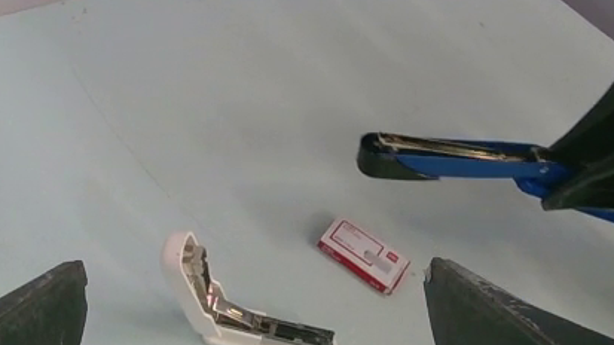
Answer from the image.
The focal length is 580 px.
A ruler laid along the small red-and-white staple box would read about 7.2 cm.
